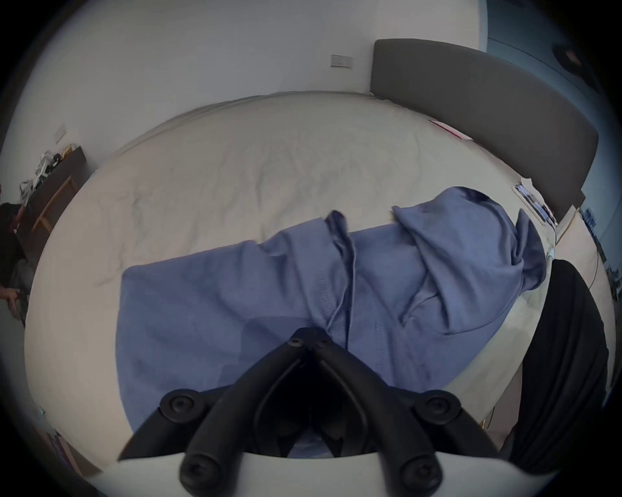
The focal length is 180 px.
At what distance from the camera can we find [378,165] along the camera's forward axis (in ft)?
0.878

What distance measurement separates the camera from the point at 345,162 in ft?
0.874

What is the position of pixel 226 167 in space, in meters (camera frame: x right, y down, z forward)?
(-0.138, -0.135, 0.263)

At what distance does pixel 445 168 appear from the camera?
0.293 metres

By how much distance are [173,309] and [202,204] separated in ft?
0.459

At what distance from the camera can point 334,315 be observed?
11.3cm

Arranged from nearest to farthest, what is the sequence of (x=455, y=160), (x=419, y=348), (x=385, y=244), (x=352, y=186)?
(x=419, y=348)
(x=385, y=244)
(x=352, y=186)
(x=455, y=160)

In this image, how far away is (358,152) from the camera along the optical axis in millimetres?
293

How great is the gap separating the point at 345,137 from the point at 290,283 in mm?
349

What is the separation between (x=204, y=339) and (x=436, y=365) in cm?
17.2

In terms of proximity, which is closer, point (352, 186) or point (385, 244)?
point (385, 244)

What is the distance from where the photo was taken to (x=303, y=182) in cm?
23.1

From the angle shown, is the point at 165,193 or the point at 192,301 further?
the point at 165,193

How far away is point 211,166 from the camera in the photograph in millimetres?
270

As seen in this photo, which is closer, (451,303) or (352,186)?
(451,303)

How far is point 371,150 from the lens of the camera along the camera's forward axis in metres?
0.304

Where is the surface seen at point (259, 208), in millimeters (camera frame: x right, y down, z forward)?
(-58, -46, 199)

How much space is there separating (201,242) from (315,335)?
150mm

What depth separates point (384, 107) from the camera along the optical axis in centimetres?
67.3

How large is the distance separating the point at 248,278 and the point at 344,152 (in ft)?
0.889

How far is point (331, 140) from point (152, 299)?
1.251 feet

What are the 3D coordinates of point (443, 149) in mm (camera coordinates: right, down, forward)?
(362, -273, 369)

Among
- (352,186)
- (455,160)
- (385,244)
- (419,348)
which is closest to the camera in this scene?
(419,348)
